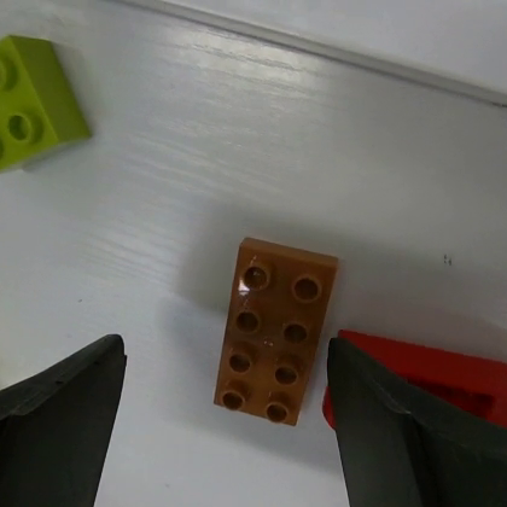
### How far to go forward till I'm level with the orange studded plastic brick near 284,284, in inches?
Roughly 0.6 in.

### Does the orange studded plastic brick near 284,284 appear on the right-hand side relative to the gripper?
yes

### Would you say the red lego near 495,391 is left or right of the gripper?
The answer is right.

